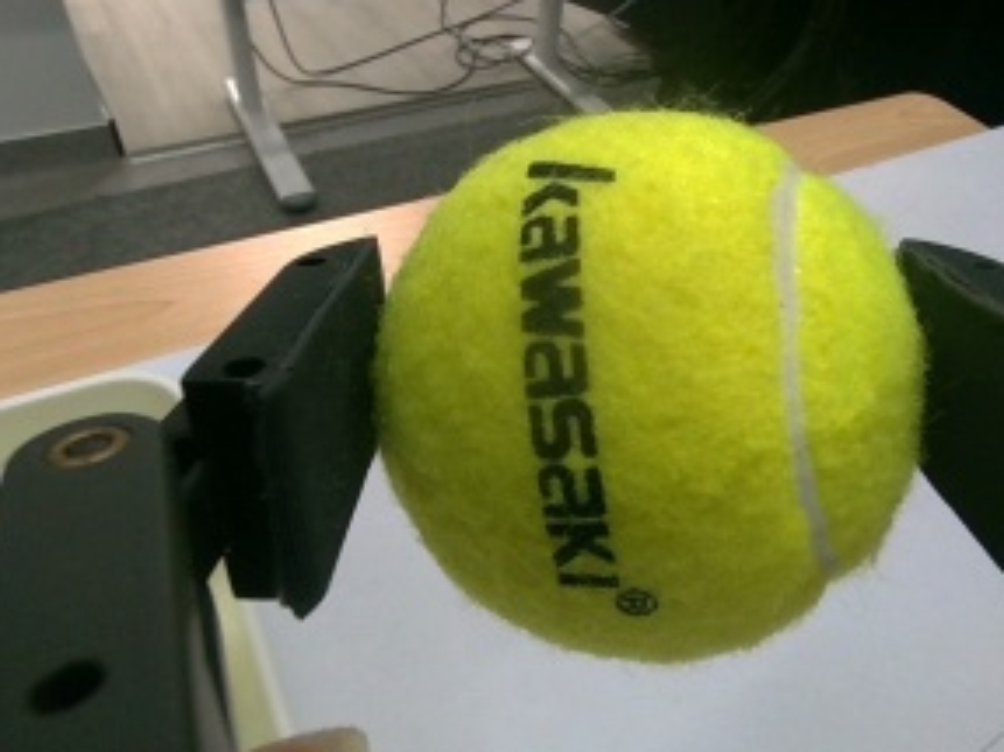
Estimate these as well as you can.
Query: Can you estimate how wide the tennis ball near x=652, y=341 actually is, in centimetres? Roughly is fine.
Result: 5 cm
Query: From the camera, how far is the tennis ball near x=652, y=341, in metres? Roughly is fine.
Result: 0.06 m
